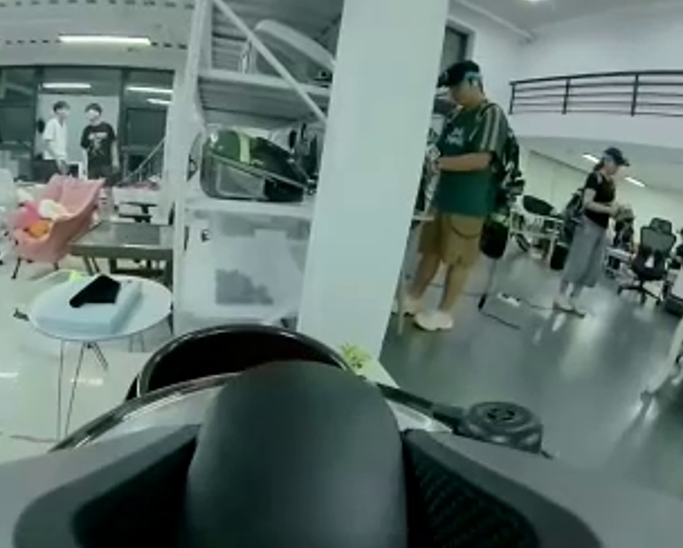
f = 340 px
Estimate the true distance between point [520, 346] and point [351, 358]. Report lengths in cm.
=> About 198.0 cm
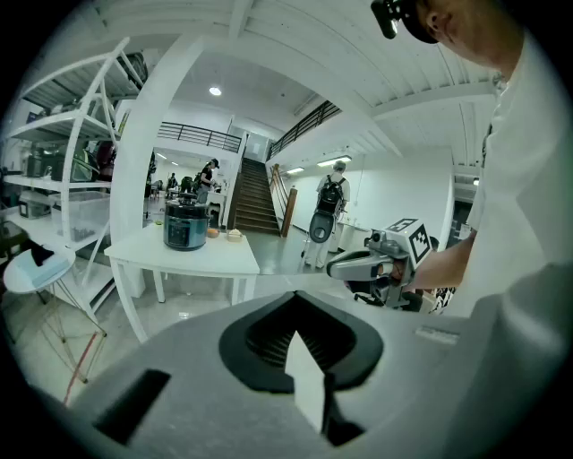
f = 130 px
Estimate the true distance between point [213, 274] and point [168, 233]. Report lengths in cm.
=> About 31.7 cm
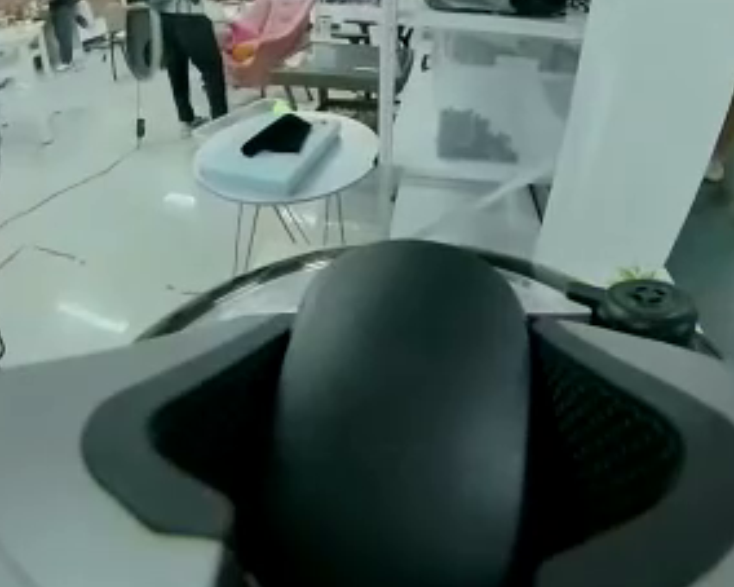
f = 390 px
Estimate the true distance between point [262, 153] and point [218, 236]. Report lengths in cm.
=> About 98.7 cm
